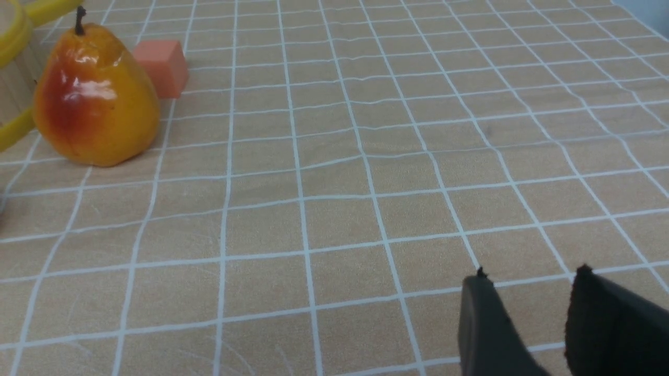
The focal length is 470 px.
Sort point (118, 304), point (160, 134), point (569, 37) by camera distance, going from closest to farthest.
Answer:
1. point (118, 304)
2. point (160, 134)
3. point (569, 37)

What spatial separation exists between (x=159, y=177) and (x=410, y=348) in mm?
205

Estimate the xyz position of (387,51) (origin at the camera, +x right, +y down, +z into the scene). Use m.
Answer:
(0.041, -0.139, 0.455)

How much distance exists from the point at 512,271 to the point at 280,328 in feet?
0.423

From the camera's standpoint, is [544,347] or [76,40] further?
[76,40]

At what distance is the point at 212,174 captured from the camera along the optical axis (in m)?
0.328

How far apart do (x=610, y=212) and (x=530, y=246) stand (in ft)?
0.202

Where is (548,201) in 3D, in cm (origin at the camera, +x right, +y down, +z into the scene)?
(12.9, 0.3, 30.1)

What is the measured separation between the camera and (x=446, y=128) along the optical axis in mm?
361

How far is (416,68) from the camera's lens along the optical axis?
0.429 meters

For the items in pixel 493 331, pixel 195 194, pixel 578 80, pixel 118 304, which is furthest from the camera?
pixel 578 80

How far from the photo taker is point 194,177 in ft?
1.068

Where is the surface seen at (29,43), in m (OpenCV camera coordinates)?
(-0.243, -0.119, 0.366)

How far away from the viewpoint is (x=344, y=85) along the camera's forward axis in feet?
1.346

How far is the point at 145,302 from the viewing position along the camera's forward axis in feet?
0.829

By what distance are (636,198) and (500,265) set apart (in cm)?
11.1

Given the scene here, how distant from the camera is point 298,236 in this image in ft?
0.931

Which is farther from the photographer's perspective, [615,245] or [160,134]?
[160,134]

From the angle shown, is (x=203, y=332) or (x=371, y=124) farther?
(x=371, y=124)

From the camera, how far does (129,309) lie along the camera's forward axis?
0.816ft

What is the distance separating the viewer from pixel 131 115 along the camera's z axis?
31.2 cm

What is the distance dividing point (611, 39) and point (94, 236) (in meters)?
0.479

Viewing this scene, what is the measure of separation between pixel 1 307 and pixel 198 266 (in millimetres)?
103
